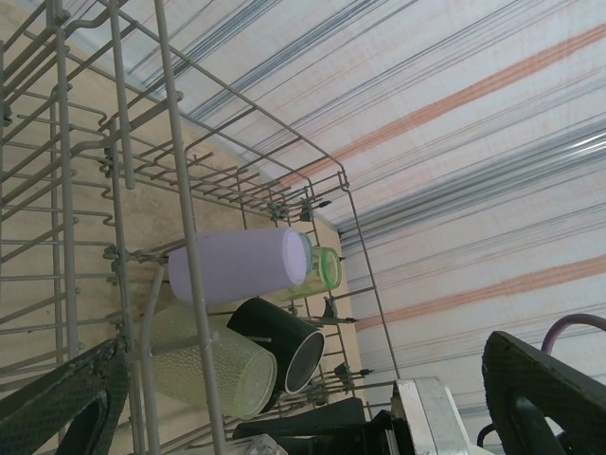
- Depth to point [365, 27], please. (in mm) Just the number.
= 529
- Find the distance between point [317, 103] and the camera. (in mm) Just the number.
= 645
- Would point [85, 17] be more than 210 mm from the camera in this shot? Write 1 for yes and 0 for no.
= 1
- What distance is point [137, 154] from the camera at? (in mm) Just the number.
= 471
